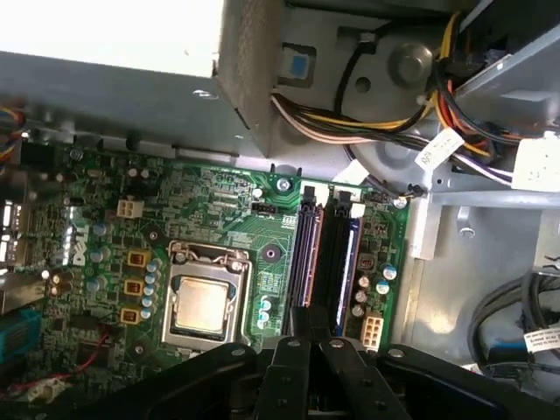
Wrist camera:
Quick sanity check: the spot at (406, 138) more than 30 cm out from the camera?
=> No
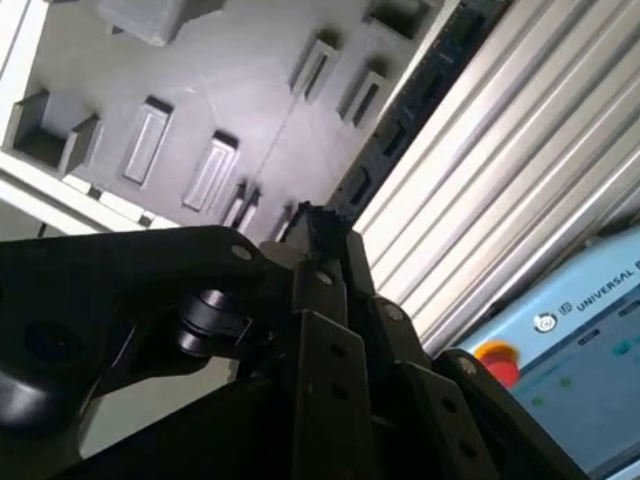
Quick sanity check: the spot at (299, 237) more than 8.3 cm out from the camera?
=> Yes
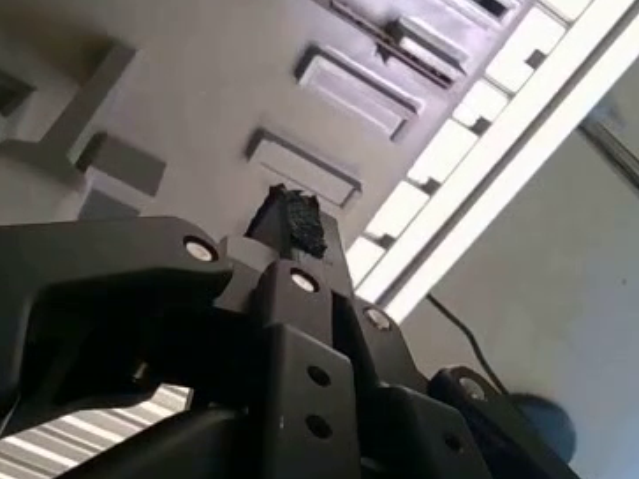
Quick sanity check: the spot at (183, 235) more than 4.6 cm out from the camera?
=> Yes
